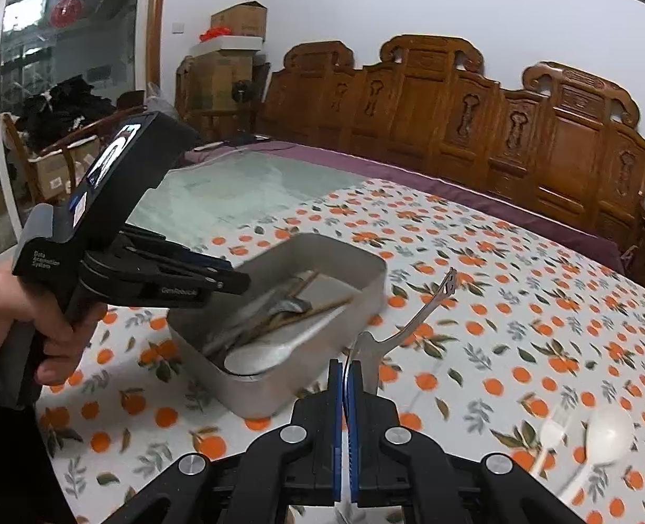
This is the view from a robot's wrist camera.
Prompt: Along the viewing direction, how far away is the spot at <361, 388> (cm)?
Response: 10.0 centimetres

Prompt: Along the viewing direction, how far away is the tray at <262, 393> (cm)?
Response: 21.0 centimetres

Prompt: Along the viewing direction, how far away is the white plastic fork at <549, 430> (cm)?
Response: 20.1 centimetres

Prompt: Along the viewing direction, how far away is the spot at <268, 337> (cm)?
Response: 30.7 centimetres

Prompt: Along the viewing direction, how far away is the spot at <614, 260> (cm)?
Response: 73.9 centimetres

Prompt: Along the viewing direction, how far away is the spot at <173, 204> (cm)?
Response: 64.2 centimetres

